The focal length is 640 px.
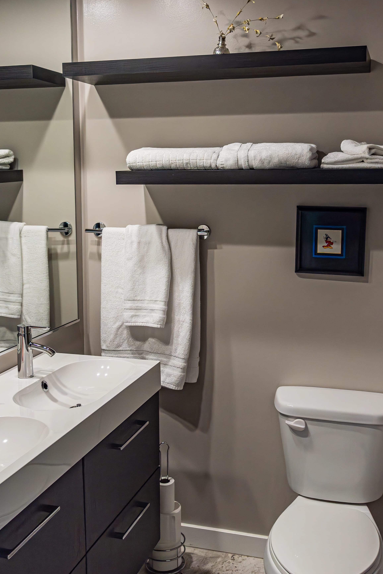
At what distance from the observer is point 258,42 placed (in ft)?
7.69

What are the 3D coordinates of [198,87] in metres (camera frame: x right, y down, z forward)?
(0.03, -0.76, 2.43)

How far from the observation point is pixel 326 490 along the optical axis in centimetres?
229

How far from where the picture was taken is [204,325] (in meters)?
2.56

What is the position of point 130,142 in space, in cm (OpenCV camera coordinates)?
(-24, -57, 255)

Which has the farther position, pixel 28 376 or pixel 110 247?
pixel 110 247

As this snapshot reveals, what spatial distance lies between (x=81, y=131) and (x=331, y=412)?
147 cm

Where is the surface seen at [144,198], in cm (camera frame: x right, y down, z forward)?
(-19, -35, 257)

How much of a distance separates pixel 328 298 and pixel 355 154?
1.85ft

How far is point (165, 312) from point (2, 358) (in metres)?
0.63

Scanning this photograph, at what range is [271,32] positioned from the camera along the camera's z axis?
2.32m

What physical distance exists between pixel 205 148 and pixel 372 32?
0.70m

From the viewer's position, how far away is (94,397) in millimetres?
2197

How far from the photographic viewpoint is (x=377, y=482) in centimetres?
227

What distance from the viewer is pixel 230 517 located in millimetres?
2663

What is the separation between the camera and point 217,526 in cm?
269

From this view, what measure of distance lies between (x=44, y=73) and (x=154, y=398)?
1.25 meters

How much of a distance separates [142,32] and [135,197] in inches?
24.8

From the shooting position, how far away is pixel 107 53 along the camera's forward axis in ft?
8.27

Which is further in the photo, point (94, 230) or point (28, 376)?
point (94, 230)
